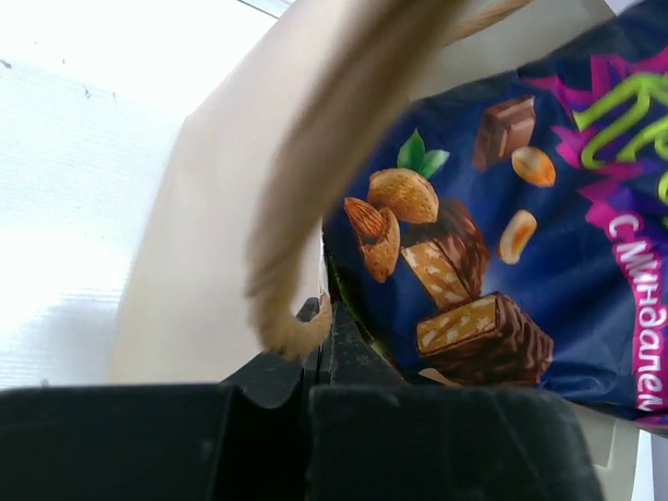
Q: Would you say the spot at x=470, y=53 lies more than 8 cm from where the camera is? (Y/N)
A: Y
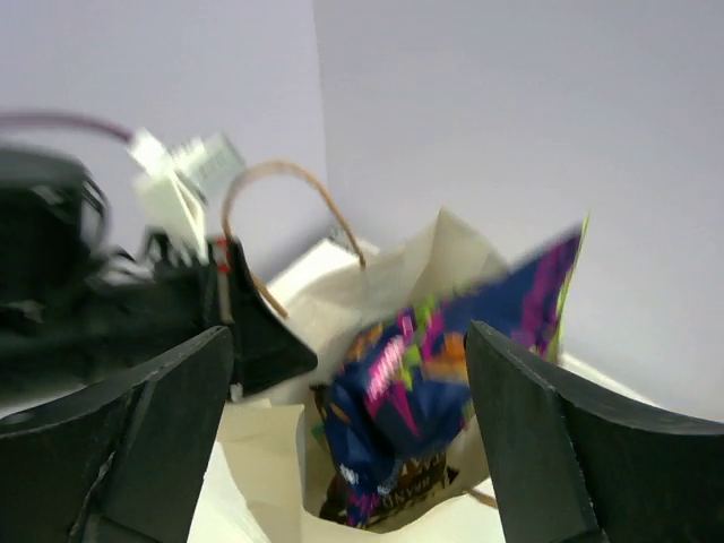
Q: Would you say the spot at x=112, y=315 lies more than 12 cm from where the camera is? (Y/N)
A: Y
